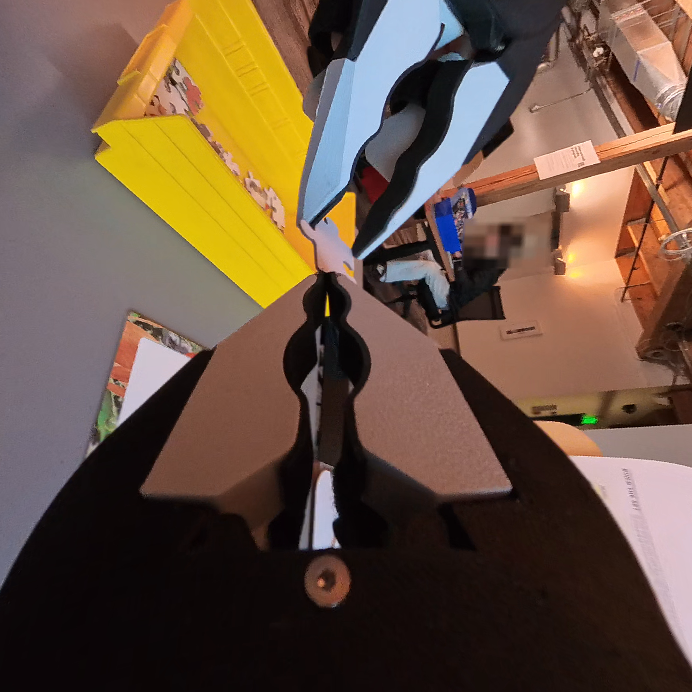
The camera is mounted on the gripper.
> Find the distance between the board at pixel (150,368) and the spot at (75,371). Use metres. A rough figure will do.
0.06
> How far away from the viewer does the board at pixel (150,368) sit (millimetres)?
312
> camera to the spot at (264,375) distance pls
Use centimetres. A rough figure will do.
9
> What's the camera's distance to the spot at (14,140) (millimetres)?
233
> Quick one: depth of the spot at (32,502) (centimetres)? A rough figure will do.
23
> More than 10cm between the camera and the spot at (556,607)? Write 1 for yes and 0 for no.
0
